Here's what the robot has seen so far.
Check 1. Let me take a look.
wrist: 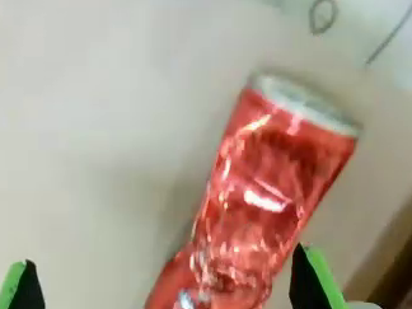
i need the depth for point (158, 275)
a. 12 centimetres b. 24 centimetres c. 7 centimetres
b.

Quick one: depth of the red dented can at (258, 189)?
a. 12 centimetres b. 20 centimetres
b.

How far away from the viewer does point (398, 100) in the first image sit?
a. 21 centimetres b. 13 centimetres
a.

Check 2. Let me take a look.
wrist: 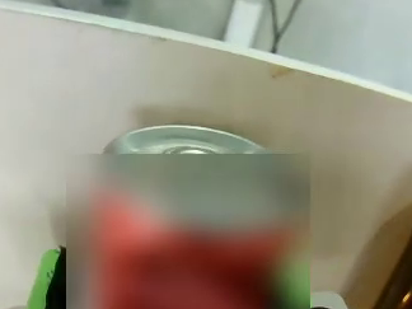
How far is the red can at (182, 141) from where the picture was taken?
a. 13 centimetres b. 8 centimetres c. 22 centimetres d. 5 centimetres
a.

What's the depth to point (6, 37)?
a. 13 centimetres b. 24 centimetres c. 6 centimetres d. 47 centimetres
a.

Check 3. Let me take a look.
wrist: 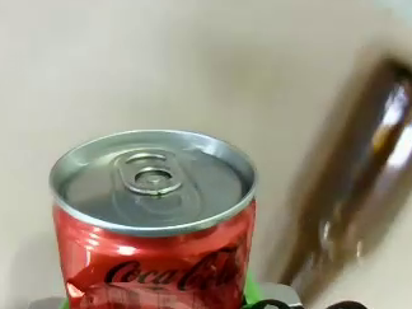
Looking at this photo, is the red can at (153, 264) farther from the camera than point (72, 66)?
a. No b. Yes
a.

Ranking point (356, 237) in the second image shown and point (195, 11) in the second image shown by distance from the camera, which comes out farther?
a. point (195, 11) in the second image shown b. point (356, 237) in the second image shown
a.

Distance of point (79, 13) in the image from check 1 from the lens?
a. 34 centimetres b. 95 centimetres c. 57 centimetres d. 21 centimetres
d.

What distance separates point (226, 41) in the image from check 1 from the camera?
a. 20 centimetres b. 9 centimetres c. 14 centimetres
a.

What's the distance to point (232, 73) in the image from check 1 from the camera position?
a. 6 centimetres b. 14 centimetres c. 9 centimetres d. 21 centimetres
d.

